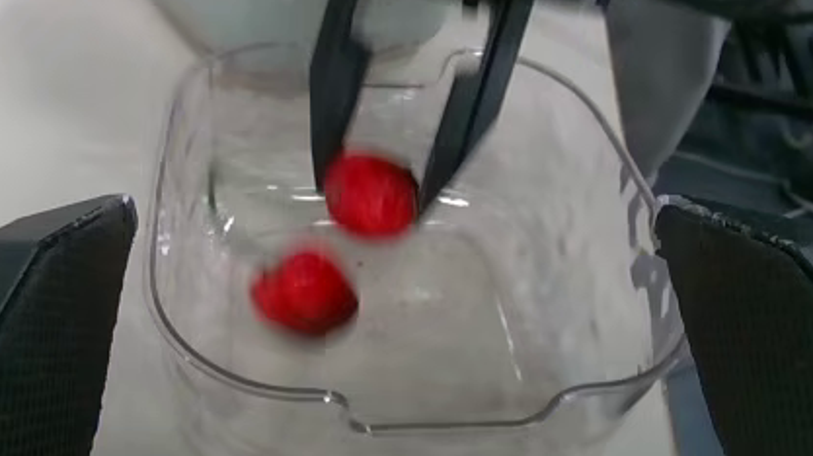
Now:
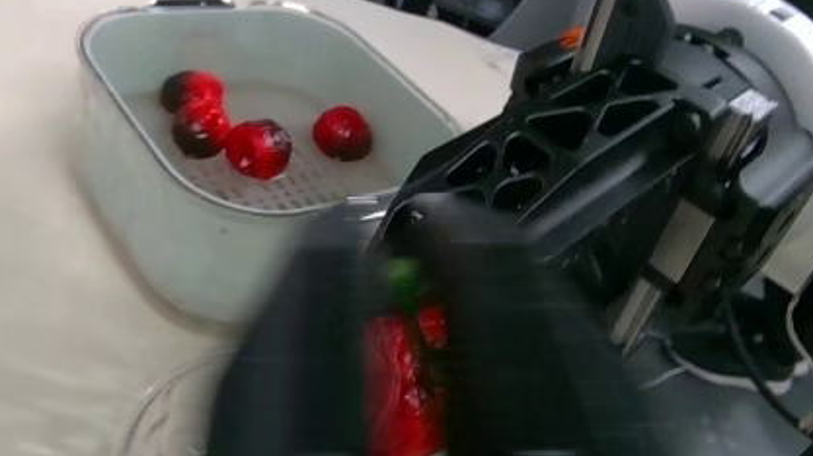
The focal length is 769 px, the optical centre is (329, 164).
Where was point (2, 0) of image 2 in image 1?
out of view
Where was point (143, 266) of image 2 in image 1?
[206, 40]
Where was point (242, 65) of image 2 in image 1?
out of view
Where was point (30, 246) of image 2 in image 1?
[117, 40]
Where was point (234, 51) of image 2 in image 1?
out of view
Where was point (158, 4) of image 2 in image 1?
out of view
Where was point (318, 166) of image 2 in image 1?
out of view
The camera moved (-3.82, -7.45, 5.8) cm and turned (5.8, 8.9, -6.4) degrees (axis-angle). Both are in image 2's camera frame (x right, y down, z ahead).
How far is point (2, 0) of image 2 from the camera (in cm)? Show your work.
Match in image 1: out of view, so can't triangulate
Depth by eye ≈ 47.6 cm
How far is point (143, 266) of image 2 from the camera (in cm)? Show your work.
Match in image 1: (206, 40)
Lens distortion: small
Corrected for the turn = (206, 40) rotated by (-5.8, -8.9, 6.4) degrees = (93, 96)
Disparity in y = 96 − 266 = -170 px
Pixels from centre = 96 − 164 = -68 px
Depth = (focal length × move down − pixels from centre × move ahead) / disparity = (769 × (-7.45) − (-68) × 5.8) / (-170) = (-5729.05 − (-394.4)) / (-170) = -5334.65 / (-170) = 31.4 cm
